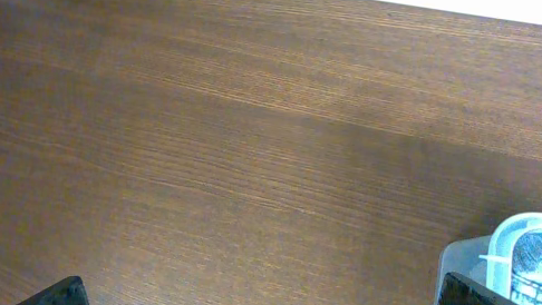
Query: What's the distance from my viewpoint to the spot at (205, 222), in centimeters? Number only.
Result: 37.3
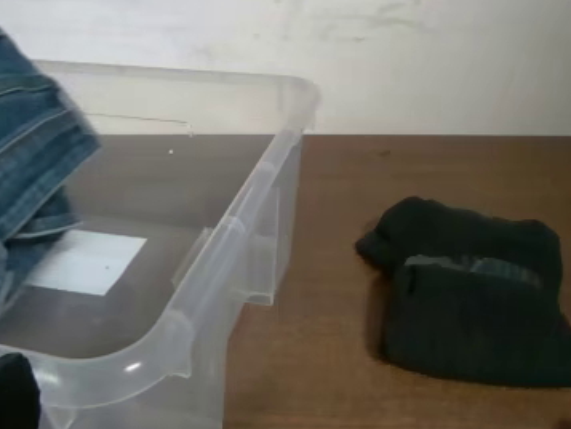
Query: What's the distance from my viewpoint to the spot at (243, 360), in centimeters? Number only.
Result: 32.3
